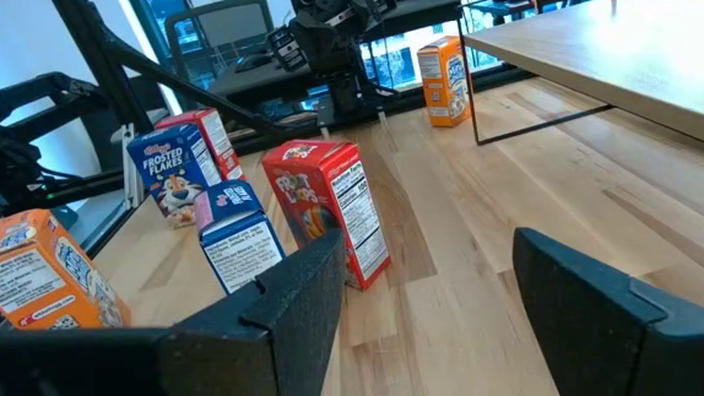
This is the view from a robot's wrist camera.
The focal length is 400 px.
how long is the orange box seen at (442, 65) 12.8 centimeters
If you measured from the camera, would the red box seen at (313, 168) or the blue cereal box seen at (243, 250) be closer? the blue cereal box
